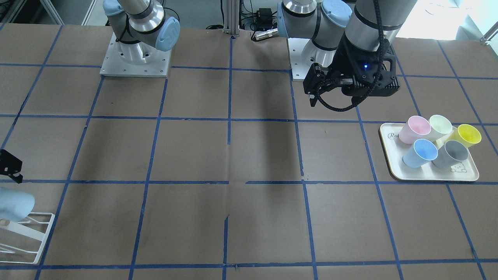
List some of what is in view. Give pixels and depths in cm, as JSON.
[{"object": "pink cup on tray", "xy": [416, 126], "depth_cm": 93.6}, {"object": "blue cup on tray", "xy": [423, 151], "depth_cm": 89.5}, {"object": "white plastic tray", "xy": [467, 169], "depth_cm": 90.9}, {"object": "grey cup on tray", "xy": [452, 152], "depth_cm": 88.8}, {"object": "pale green cup on tray", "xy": [440, 126], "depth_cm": 93.7}, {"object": "yellow cup on tray", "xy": [465, 133], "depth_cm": 92.3}]
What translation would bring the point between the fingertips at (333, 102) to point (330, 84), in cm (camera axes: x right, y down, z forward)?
-2.8, -2.2, -7.4
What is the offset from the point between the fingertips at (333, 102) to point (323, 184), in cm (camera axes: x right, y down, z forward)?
5.7, 22.0, 28.5
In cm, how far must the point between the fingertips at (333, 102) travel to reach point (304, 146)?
36.6
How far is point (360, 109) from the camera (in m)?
1.024
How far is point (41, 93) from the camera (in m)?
0.990
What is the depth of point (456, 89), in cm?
109.3
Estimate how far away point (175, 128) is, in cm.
94.2
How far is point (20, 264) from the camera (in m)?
0.705
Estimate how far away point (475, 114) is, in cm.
103.7
